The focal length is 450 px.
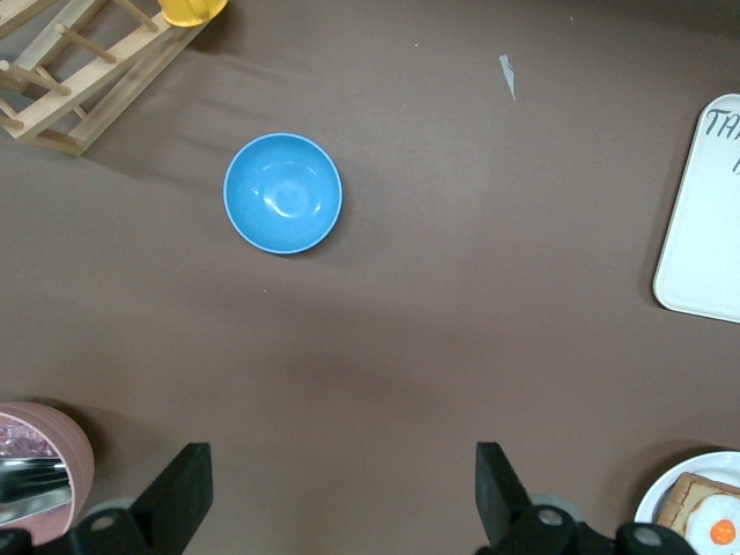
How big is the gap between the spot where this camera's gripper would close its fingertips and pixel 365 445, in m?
0.460

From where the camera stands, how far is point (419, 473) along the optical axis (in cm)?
60.1

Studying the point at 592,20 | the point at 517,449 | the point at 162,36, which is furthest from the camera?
the point at 517,449

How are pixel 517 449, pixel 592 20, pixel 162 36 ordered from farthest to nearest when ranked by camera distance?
pixel 517 449
pixel 592 20
pixel 162 36

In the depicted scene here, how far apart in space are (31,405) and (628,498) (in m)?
0.784

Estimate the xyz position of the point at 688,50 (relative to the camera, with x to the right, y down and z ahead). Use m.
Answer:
(0.372, -0.275, 0.525)

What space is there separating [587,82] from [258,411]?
583 millimetres

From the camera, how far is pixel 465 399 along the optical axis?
0.586 metres

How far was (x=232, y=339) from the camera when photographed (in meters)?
0.581

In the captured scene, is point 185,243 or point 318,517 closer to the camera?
point 185,243

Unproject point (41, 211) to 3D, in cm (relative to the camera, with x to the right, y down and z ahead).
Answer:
(-42.1, -9.1, 56.2)

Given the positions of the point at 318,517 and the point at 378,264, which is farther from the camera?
the point at 318,517

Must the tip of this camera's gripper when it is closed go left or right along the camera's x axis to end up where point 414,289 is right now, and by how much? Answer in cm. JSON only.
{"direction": "right", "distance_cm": 6.2}

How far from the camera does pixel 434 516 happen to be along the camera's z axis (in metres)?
0.609

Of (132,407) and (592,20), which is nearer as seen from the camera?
(592,20)

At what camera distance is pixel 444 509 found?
0.607 m

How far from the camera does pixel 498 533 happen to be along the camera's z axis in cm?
11.8

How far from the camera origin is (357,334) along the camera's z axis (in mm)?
577

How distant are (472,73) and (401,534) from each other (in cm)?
60.8

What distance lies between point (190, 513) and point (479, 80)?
1.770 feet

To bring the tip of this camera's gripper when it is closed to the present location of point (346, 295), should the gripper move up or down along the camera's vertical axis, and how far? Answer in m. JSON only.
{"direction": "up", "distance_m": 0.046}

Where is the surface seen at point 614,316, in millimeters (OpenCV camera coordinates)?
(308, 43, 569)

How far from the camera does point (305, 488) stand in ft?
1.989

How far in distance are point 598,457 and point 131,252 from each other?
668 millimetres

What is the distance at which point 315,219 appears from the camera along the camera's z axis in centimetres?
54.1

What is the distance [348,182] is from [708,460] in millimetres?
574

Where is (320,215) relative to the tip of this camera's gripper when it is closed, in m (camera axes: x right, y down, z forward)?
(-0.053, -0.143, 0.374)
